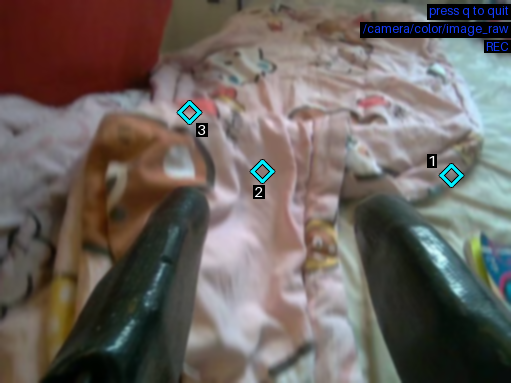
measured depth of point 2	15 in
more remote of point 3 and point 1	point 1
